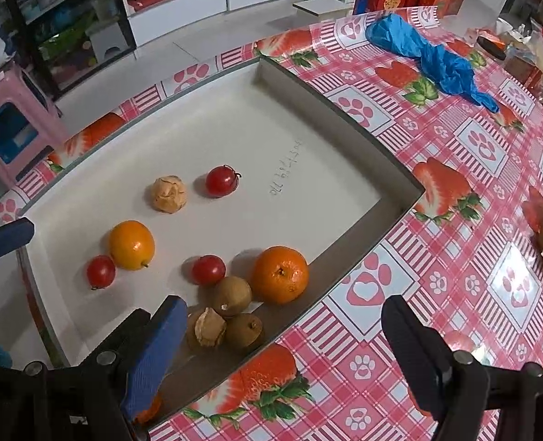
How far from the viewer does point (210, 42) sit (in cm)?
122.8

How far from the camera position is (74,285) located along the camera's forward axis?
0.190 metres

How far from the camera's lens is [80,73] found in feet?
3.383

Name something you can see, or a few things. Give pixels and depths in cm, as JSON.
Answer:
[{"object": "tray", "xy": [337, 127], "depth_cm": 23.9}]

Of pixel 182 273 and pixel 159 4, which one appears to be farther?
pixel 159 4

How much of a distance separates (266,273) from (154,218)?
10.7 cm

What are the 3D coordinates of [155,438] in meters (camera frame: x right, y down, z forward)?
(-0.087, 0.158, 0.149)

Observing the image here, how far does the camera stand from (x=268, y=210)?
0.726 ft

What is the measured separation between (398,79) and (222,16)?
57.80 inches

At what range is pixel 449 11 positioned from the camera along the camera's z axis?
163.8cm

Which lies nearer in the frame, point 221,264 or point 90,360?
point 90,360

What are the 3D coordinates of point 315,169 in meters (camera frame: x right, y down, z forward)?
(0.037, -0.044, 0.238)

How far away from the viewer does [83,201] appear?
0.729 feet

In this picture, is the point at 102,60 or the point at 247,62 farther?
the point at 102,60

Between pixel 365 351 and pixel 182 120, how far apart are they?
26.0 cm

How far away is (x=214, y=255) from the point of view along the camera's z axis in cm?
19.0

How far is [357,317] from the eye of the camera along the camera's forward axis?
0.192m

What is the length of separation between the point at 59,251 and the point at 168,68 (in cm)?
123.4
